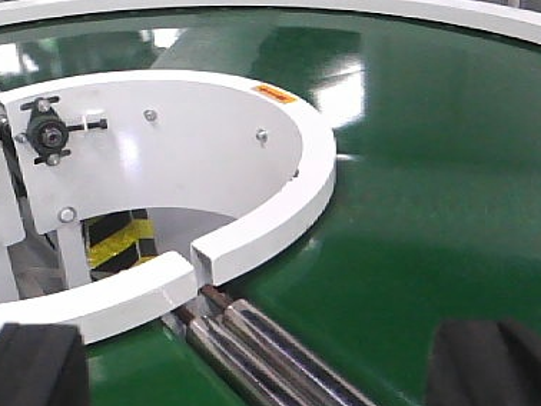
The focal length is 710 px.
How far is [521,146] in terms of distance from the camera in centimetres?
88.9

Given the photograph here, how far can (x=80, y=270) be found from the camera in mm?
1190

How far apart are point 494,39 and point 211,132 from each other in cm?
53.7

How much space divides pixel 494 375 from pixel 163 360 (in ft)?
1.66

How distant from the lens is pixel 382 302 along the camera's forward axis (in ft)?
2.10

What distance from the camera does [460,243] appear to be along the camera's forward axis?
71.4 cm

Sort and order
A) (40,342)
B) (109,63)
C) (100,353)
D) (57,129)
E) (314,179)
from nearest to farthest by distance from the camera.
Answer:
(40,342)
(100,353)
(314,179)
(57,129)
(109,63)

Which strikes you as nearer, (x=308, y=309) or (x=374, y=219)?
(x=308, y=309)

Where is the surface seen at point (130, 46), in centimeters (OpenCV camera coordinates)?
(-26.1, -29.3, 131.3)

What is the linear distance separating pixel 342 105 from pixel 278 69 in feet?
0.61

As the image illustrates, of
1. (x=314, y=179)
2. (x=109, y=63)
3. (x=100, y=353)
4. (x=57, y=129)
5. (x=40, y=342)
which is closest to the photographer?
(x=40, y=342)

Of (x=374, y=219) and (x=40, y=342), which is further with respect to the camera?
(x=374, y=219)

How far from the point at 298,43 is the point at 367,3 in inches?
8.66

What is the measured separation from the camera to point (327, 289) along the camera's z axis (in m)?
0.66

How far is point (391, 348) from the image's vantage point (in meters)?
0.59

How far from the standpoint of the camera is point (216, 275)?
0.65 metres

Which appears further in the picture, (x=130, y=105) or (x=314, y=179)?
(x=130, y=105)

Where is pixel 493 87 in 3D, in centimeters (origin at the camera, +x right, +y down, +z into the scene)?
(32.8, -17.0, 105.1)

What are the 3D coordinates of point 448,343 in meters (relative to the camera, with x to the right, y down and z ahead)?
(0.029, 0.023, 0.116)

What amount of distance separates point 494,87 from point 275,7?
583 mm

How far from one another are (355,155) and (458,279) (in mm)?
269

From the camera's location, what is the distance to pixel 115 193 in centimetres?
113.1

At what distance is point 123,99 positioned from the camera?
107.0cm
